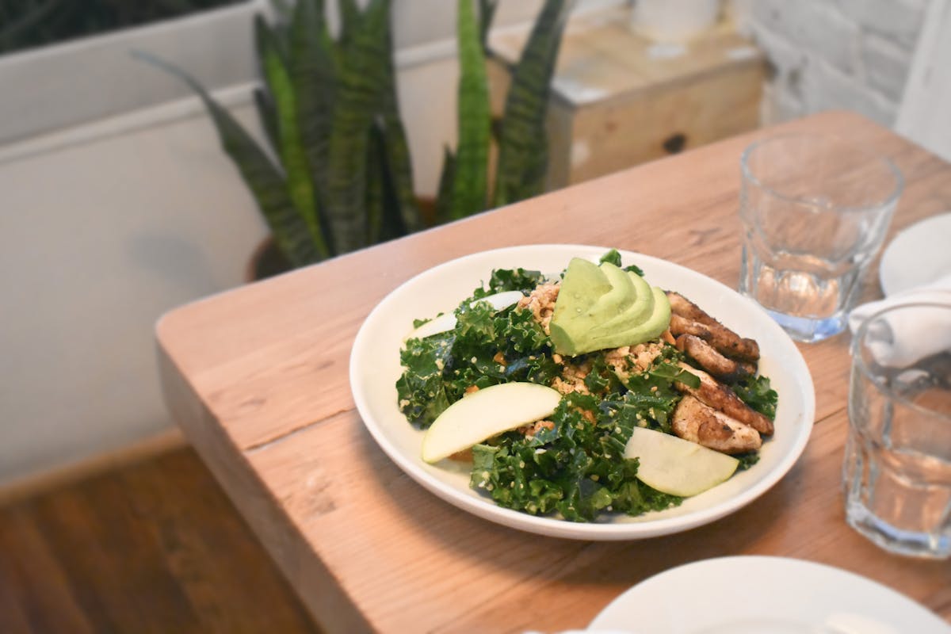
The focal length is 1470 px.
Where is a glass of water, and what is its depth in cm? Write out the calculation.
Position in the image: (811, 227)
Endpoints: (794, 338), (826, 136)
Size in the image = √((826 - 794)² + (338 - 136)²) = 205 px
Real size ≈ 12.6 cm
Depth = focal length × real size / size in the image = 1470 × 12.6 / 205 = 90.4 cm
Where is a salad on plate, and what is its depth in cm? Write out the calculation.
Position in the image: (584, 392)
Endpoints: (401, 376), (775, 413)
Size in the image = √((775 - 401)² + (413 - 376)²) = 376 px
Real size ≈ 19.9 cm
Depth = focal length × real size / size in the image = 1470 × 19.9 / 376 = 77.8 cm
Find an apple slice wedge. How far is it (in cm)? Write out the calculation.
Position in the image: (486, 416)
Endpoints: (422, 444), (556, 390)
Size in the image = √((556 - 422)² + (444 - 390)²) = 144 px
Real size ≈ 7.5 cm
Depth = focal length × real size / size in the image = 1470 × 7.5 / 144 = 76.6 cm
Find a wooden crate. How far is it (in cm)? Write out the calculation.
Position in the image: (637, 93)
Endpoints: (493, 103), (761, 85)
Size in the image = √((761 - 493)² + (103 - 85)²) = 269 px
Real size ≈ 29.0 cm
Depth = focal length × real size / size in the image = 1470 × 29.0 / 269 = 158.5 cm
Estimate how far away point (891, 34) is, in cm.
144.7
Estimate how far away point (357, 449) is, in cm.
80.8
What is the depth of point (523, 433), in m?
0.766
